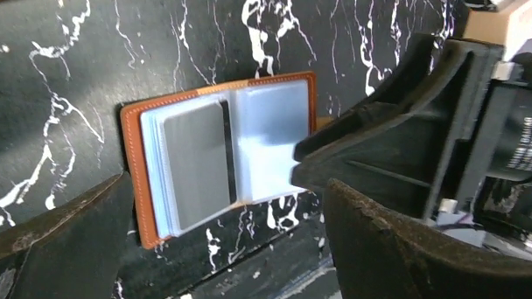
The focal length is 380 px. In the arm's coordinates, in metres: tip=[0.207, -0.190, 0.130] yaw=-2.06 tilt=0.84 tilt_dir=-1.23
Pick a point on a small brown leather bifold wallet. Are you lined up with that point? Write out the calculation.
Small brown leather bifold wallet: pixel (213, 135)
Where the gripper would land if lowered vertically: (117, 120)
Gap right in the picture ~ 0.065 m
Gap up in the picture ~ -0.020 m
Picture right, in the arm's axes = (cos(yaw), sin(yaw)) = (cos(-2.06), sin(-2.06)) = (-0.470, -0.883)
Picture up, in the arm's axes = (-sin(yaw), cos(yaw)) = (0.883, -0.470)
Move = gap right * picture right + gap up * picture up = 0.065 * (-0.470, -0.883) + (-0.020) * (0.883, -0.470) = (-0.048, -0.048) m
Target = tip + move = (0.207, -0.190) + (-0.048, -0.048) = (0.159, -0.238) m
Length of the move = sqrt((-0.048)**2 + (-0.048)**2) = 0.068 m
Lined up (within 0.02 m)? 0.068 >= 0.02, so no
